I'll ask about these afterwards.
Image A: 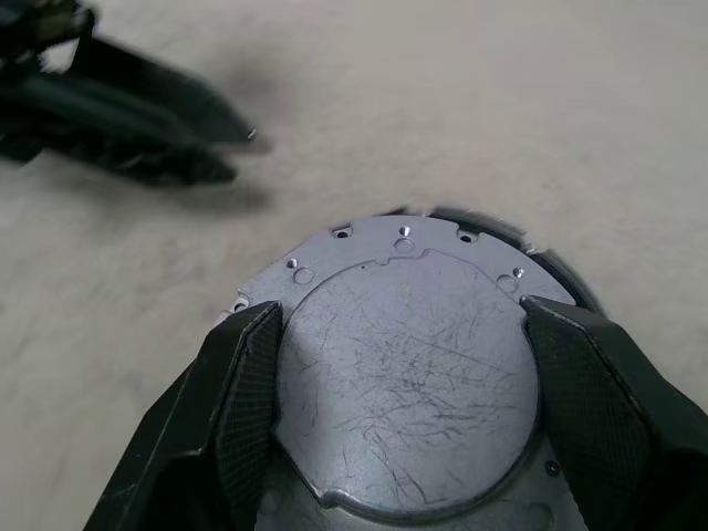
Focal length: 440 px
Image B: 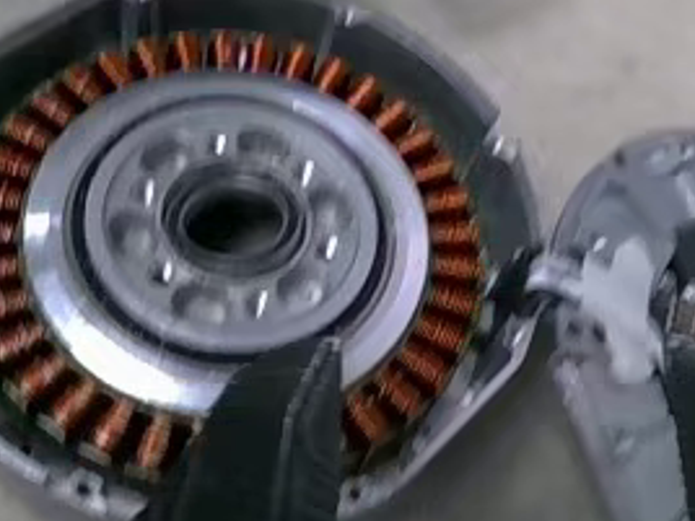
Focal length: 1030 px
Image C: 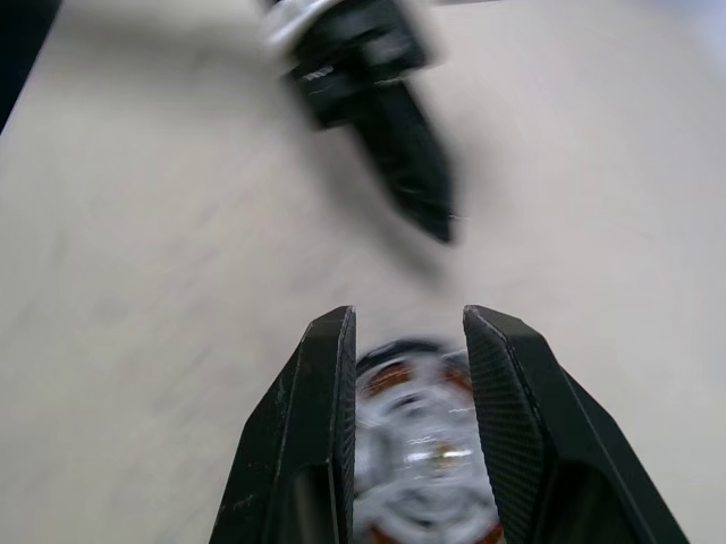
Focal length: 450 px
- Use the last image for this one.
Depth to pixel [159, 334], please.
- 16.9 cm
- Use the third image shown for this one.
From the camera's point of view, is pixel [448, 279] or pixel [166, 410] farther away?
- pixel [448, 279]
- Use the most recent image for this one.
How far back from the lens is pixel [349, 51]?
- 16.8 cm
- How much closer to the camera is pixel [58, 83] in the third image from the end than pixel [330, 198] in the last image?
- 9.7 cm
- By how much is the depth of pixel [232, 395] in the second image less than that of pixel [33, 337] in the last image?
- 7.2 cm
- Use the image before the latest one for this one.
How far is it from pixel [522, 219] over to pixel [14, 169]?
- 7.5 cm
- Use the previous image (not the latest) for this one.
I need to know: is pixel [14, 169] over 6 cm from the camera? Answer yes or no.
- yes
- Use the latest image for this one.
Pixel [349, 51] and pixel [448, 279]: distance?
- 11.7 cm
